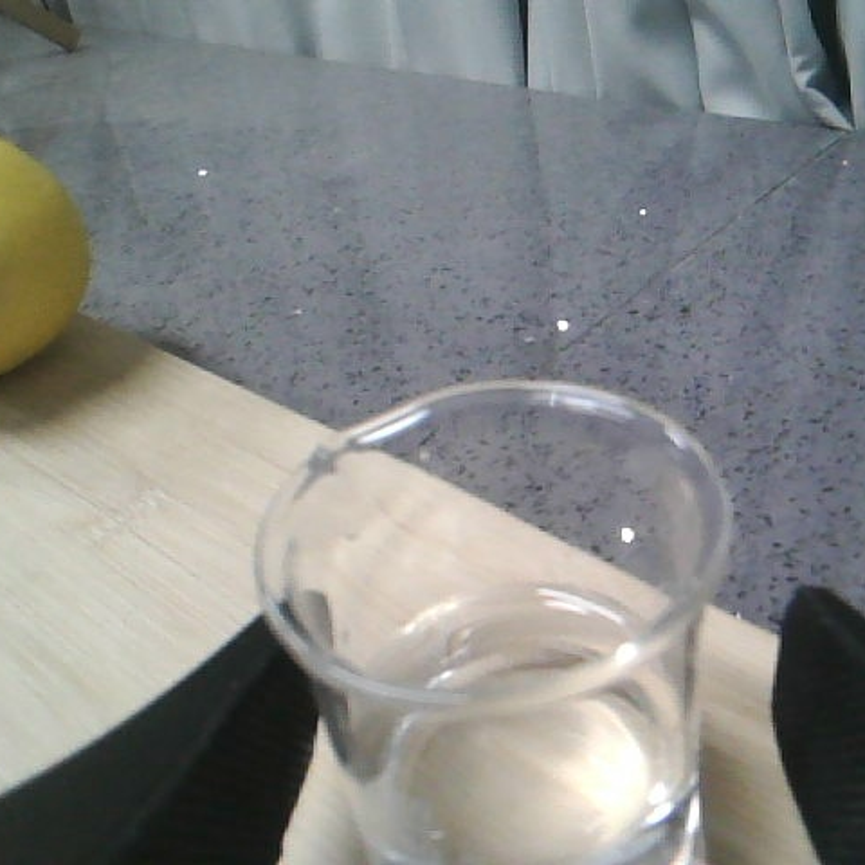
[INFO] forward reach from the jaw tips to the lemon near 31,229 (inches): 4.5
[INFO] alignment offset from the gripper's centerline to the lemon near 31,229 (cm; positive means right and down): [-12.3, -3.8]
